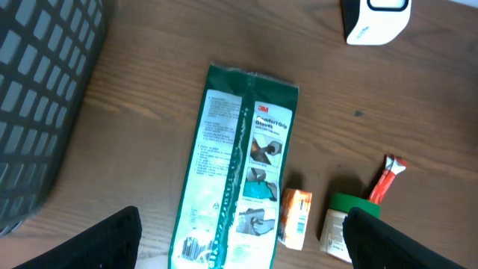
A ruler laid along the small orange box at <296, 198> would read about 7.4 cm.
The small orange box at <296, 198> measures 3.5 cm across.
